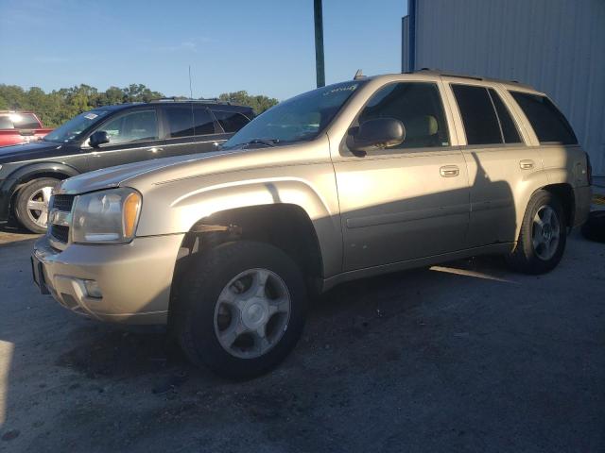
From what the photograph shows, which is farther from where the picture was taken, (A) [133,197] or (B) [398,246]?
(B) [398,246]

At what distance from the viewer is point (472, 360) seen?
2805 millimetres

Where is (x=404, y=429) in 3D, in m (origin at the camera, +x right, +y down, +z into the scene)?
(0.46, 0.93, 2.20)

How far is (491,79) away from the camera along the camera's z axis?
419cm

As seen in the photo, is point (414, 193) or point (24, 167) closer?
point (414, 193)

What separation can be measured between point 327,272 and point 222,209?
80 cm

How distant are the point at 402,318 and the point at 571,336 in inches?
42.1

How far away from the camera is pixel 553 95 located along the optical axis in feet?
31.0

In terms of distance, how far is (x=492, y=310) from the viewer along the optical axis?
3.53 metres

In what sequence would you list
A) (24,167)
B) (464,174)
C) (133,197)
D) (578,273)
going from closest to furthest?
1. (133,197)
2. (464,174)
3. (578,273)
4. (24,167)

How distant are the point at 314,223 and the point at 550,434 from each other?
5.11 ft

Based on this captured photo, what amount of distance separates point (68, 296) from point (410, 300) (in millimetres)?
2431

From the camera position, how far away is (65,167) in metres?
6.69

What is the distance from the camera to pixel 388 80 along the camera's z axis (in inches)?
135

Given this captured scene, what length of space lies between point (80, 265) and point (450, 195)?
97.0 inches

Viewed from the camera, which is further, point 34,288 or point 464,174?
point 34,288

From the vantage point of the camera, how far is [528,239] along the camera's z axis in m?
4.13

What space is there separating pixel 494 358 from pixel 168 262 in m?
1.93

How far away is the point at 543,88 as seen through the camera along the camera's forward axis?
9.68 metres

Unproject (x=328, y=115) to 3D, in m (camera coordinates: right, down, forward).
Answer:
(0.17, -0.74, 3.24)

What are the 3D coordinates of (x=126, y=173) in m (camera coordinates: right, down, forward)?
(-0.97, -0.29, 2.66)

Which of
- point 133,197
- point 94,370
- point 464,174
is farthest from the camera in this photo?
point 464,174

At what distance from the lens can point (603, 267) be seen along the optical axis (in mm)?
4523
